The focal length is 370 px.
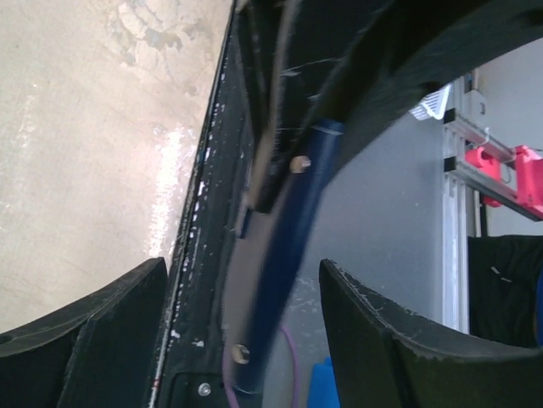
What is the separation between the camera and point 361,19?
0.084 metres

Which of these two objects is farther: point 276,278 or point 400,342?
point 276,278

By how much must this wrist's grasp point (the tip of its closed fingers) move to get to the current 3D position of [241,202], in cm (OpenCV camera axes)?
(-2.6, -2.7, 31.6)

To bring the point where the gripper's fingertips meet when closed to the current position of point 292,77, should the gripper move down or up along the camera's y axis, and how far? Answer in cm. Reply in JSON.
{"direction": "up", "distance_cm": 6.0}

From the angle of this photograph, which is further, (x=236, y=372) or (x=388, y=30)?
(x=236, y=372)

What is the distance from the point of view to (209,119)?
0.467m

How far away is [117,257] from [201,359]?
14.5 centimetres

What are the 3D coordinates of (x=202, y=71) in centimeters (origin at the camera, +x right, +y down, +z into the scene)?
(-9.1, -17.2, 47.4)

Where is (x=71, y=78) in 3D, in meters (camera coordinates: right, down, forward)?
(-0.212, -0.133, 0.378)

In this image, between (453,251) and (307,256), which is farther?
(453,251)

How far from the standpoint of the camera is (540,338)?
2.700ft

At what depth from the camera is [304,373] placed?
1.551 ft

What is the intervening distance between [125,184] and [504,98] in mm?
2729

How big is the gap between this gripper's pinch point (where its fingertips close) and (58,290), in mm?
275

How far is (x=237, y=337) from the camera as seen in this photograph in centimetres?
13.2

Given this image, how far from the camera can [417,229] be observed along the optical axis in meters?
0.668

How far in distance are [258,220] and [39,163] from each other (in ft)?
1.003

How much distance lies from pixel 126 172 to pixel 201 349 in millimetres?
212

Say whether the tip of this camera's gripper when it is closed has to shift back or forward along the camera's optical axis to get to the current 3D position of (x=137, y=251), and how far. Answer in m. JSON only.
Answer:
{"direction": "forward", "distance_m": 0.238}

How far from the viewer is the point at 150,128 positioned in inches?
16.49

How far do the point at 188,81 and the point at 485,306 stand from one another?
2.868 ft

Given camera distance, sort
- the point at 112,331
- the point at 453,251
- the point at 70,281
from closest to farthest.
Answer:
the point at 112,331, the point at 70,281, the point at 453,251

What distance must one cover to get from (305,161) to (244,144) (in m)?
0.376

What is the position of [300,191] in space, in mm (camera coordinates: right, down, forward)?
(9, -4, 118)

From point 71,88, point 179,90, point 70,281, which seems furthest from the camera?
point 179,90

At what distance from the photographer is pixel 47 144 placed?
0.354 metres

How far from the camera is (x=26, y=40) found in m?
0.359
